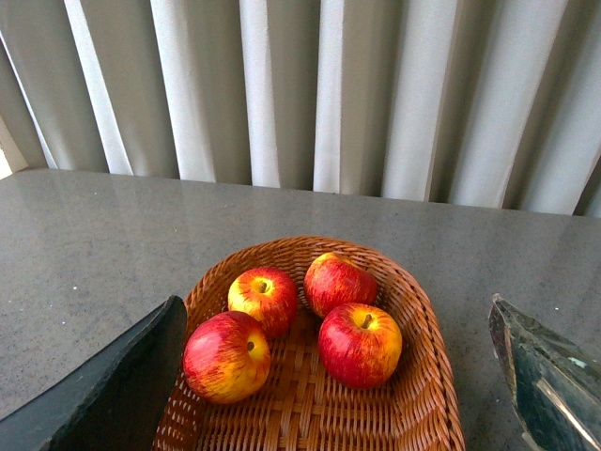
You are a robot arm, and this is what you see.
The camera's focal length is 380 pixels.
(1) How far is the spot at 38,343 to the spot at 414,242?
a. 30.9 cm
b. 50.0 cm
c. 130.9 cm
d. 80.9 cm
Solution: b. 50.0 cm
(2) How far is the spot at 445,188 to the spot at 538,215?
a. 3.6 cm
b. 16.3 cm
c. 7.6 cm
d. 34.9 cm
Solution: b. 16.3 cm
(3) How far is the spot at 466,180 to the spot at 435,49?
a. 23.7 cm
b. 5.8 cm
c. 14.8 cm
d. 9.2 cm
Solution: a. 23.7 cm
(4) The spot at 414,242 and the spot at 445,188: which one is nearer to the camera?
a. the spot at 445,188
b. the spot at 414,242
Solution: b. the spot at 414,242
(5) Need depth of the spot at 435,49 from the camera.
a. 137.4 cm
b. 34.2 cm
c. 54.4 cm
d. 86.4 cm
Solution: c. 54.4 cm
